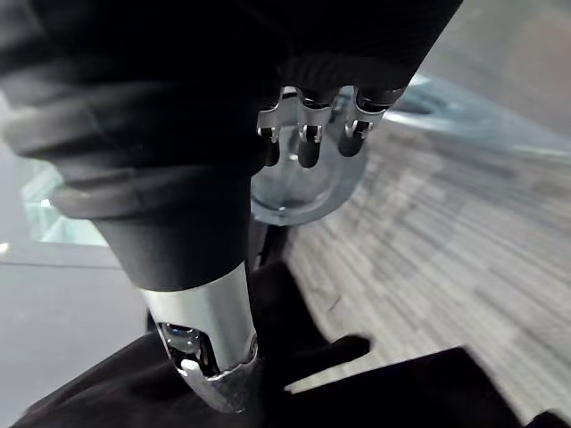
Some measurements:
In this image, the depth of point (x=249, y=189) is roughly 7 centimetres.
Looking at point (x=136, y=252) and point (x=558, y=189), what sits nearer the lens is point (x=136, y=252).
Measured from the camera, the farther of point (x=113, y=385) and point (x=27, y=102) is point (x=113, y=385).
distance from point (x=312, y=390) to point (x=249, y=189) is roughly 12 centimetres
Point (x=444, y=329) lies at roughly 77 centimetres from the camera.
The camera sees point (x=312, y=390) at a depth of 14 centimetres.
